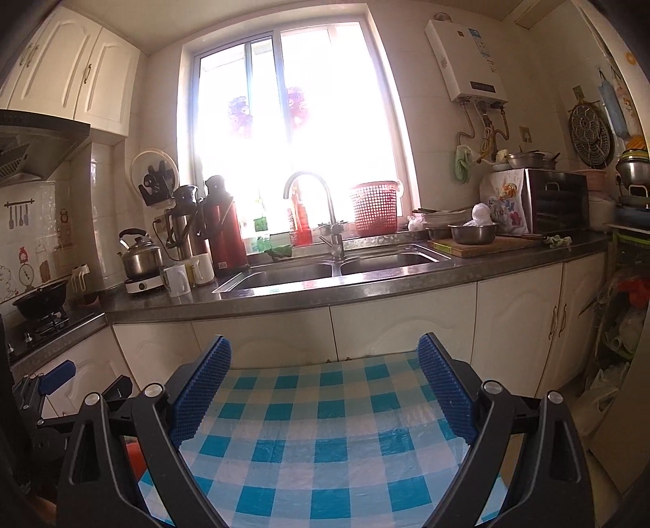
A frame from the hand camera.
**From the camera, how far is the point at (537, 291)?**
58.3 cm.

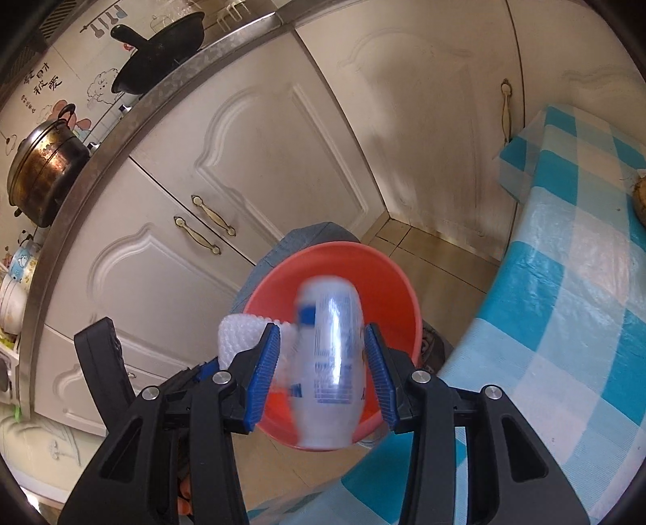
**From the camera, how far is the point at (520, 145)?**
24.7 cm.

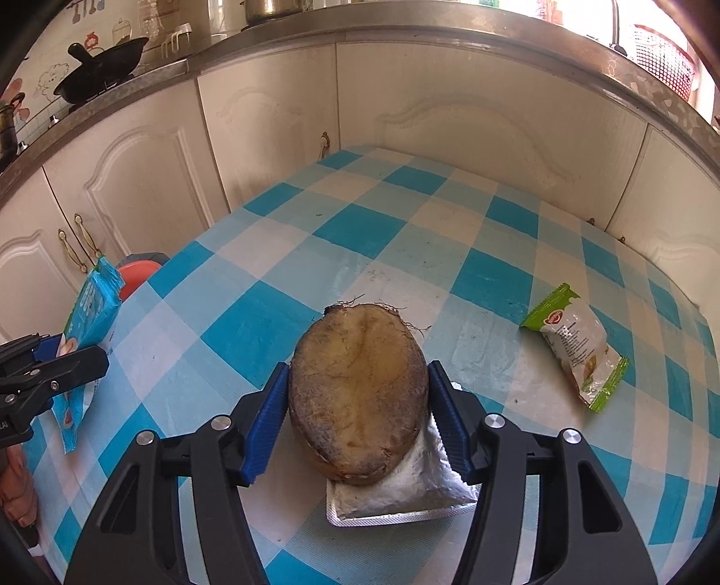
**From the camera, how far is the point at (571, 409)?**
11.5 cm.

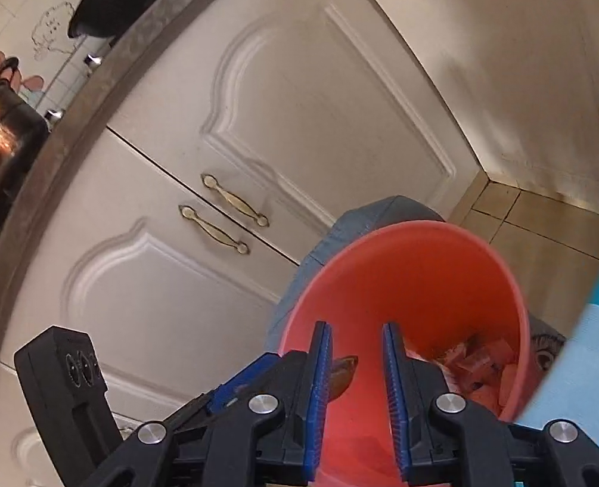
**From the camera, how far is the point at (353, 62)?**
52.7 cm.

